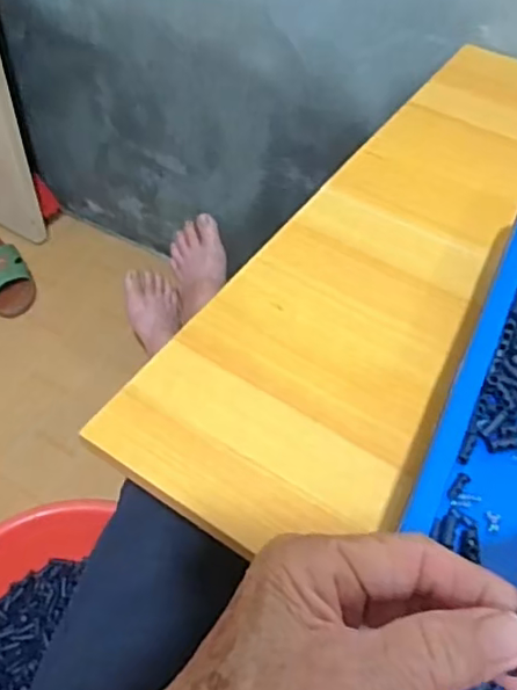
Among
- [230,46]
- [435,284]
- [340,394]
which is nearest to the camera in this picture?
[340,394]

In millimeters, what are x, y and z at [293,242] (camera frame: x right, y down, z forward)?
(25, -78, 535)

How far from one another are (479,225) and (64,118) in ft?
2.682

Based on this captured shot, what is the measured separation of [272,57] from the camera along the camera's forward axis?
860 mm

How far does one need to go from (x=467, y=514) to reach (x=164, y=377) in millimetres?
198

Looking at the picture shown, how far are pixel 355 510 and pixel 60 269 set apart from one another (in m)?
0.906

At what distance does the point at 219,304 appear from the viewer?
0.489 metres

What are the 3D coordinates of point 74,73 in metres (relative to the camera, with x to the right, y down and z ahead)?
(-0.288, -0.420, 1.053)

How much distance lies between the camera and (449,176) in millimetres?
598

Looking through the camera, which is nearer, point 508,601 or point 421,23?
point 508,601

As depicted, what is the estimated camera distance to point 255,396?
1.426 feet

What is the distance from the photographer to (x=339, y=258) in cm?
52.3

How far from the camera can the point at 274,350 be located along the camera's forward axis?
0.462 meters

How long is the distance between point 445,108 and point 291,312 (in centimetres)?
31.2

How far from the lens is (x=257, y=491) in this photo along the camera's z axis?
401mm

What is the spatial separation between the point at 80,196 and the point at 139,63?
1.179ft

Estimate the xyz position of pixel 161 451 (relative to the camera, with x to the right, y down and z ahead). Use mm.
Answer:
(-60, 66, 409)

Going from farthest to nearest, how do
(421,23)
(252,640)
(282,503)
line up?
(421,23) → (282,503) → (252,640)

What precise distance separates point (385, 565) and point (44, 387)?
0.867 metres

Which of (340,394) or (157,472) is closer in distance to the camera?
(157,472)

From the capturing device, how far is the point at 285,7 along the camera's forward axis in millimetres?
803

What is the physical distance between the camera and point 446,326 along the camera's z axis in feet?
1.569

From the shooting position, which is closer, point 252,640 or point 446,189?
point 252,640
